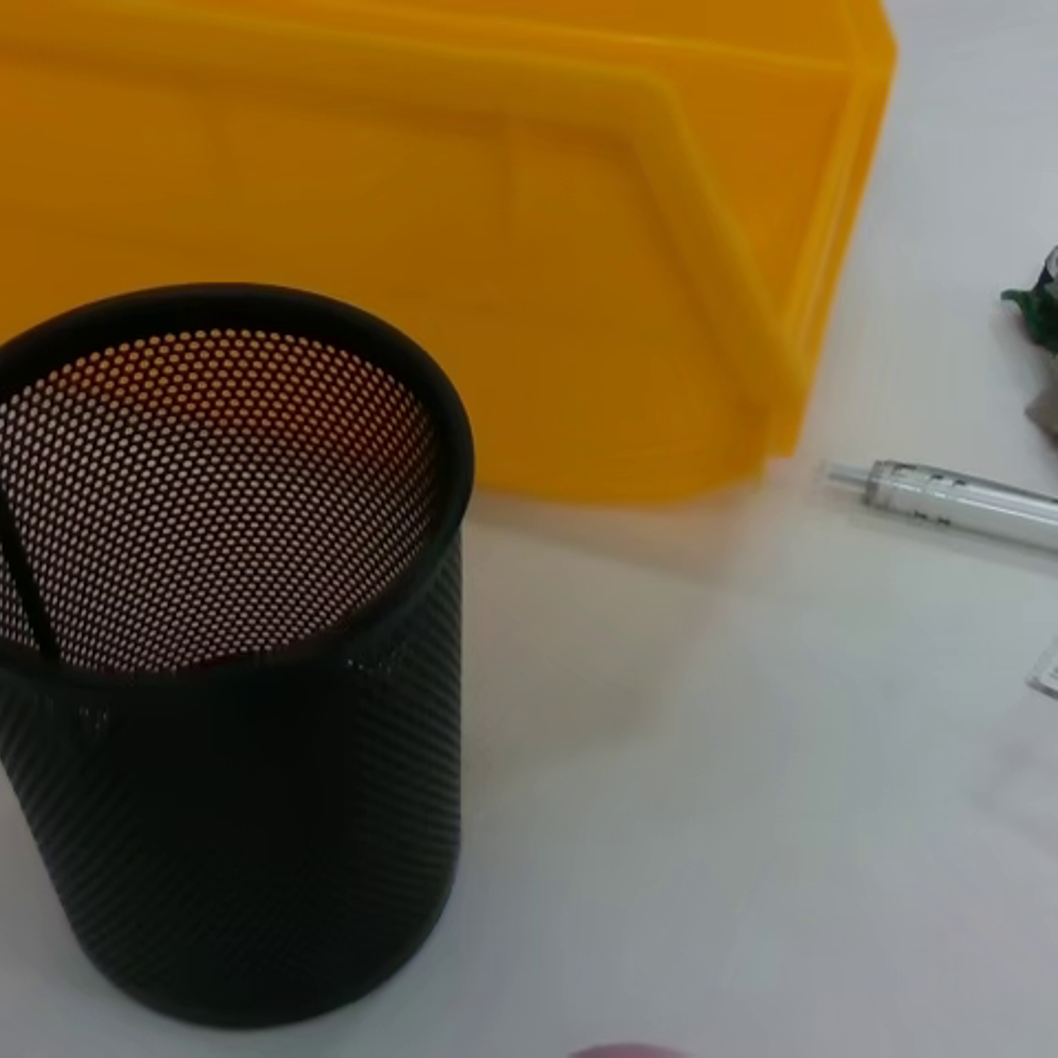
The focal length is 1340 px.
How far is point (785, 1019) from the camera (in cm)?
23.4
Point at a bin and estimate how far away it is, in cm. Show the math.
Position in the image: (179, 512)
Edge pixels: (94, 306), (405, 959)
Apparent span = √((405 − 94)² + (959 − 306)²) = 723 px
Real span ≈ 12.6 cm
Depth = focal length × real span ÷ apparent span = 1340 × 12.6 ÷ 723 = 23.4 cm
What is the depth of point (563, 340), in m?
0.278
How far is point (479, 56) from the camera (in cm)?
23.4
